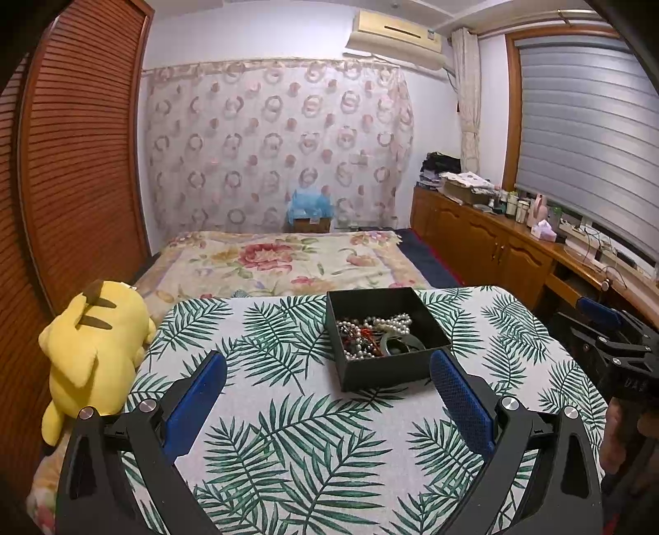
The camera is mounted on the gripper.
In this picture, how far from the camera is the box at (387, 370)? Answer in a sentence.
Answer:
The box at (387, 370) sits about 0.26 meters away.
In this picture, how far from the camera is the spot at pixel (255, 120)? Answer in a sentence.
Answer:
The spot at pixel (255, 120) sits about 1.67 meters away.
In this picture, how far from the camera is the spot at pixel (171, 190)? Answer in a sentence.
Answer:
The spot at pixel (171, 190) sits about 1.75 meters away.
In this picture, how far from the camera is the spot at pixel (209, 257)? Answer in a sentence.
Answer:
The spot at pixel (209, 257) sits about 1.14 meters away.
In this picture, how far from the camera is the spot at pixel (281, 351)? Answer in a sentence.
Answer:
The spot at pixel (281, 351) sits about 0.32 meters away.
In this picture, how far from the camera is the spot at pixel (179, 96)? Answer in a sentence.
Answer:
The spot at pixel (179, 96) sits about 1.37 meters away.
